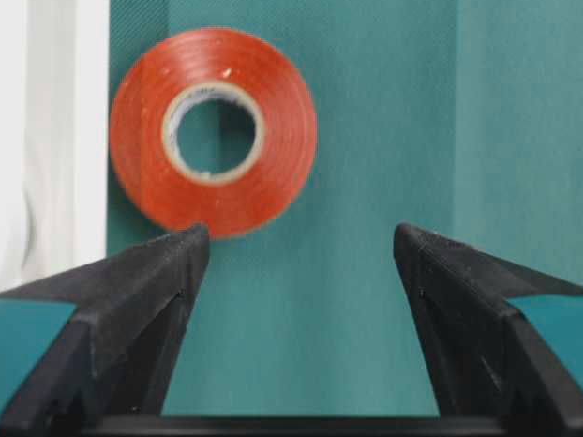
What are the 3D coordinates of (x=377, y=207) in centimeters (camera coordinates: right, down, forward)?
(3.4, -0.4, 23.5)

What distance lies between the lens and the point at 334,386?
232mm

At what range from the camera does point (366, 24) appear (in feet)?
0.78

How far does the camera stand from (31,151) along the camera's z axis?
22.5 cm

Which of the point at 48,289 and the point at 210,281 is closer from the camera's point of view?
the point at 48,289

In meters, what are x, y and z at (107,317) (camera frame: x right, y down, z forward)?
(-0.031, 0.017, 0.101)

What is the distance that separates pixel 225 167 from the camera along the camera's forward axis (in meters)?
0.23

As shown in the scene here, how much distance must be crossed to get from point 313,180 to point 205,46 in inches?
2.54

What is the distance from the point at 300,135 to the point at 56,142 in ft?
0.31

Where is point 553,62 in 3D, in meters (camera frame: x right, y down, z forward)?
(0.106, -0.063, 0.241)

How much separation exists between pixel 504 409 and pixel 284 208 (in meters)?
0.15

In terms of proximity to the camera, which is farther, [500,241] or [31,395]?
[500,241]

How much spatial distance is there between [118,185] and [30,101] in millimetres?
46

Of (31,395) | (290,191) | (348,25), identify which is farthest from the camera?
(348,25)

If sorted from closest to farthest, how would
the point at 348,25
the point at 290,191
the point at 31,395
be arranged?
the point at 31,395
the point at 290,191
the point at 348,25

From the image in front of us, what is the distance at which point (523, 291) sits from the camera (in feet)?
0.35

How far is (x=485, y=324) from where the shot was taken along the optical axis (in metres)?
0.10

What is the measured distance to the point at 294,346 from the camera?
23.1 centimetres

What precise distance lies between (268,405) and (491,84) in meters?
0.15

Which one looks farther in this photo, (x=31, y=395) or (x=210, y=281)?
(x=210, y=281)

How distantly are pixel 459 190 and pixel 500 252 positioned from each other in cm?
2.9

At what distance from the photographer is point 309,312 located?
232 millimetres

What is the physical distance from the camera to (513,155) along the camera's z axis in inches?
9.40
